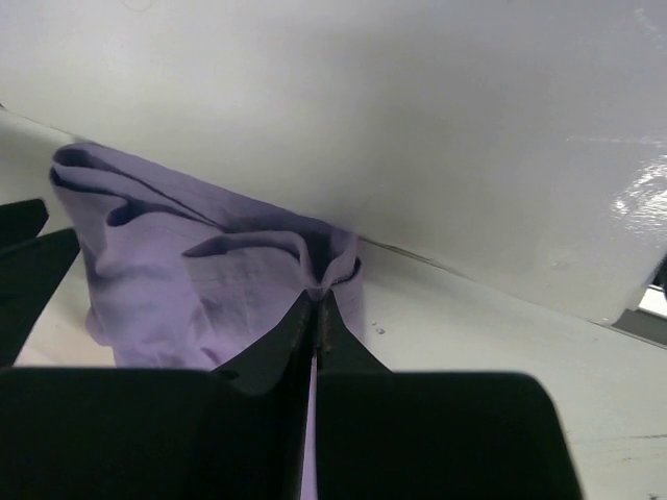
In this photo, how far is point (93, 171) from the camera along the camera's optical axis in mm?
200

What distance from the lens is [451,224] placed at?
137 mm

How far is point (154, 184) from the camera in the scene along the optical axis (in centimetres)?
19.1

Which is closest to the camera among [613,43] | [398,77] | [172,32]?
[613,43]

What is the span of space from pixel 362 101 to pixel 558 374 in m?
0.124

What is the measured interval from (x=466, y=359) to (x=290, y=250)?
0.087m

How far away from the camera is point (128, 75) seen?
16.4 centimetres

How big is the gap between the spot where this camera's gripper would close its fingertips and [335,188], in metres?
0.041

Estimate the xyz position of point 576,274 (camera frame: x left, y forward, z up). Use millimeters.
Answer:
(-76, 127, -6)

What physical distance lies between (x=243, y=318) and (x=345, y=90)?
0.399 ft

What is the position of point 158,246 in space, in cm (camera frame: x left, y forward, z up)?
(8.9, 20.8, 0.4)

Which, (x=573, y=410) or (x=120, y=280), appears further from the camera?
(x=120, y=280)

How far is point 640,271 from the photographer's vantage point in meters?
0.120

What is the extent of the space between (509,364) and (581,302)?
44 mm

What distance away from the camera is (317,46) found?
4.99 inches

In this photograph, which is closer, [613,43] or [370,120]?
[613,43]

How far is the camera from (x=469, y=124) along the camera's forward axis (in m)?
0.119

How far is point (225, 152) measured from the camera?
0.162 m

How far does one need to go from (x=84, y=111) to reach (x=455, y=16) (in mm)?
165

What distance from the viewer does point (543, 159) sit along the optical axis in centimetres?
11.6

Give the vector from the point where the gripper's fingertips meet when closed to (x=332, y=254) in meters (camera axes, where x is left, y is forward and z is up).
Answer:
(-0.006, 0.020, 0.016)

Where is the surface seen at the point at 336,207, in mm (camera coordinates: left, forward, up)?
(-1, 154, 17)

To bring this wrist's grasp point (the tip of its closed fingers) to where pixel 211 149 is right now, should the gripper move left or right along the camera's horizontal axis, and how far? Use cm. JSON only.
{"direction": "left", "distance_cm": 4.3}

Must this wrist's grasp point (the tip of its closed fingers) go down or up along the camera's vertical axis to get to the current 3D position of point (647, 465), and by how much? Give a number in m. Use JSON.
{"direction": "down", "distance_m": 0.066}

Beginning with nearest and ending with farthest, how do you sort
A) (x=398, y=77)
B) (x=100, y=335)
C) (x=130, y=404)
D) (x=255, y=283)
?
(x=130, y=404) → (x=398, y=77) → (x=255, y=283) → (x=100, y=335)

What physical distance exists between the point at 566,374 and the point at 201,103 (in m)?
0.173

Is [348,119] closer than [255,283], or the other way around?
[348,119]
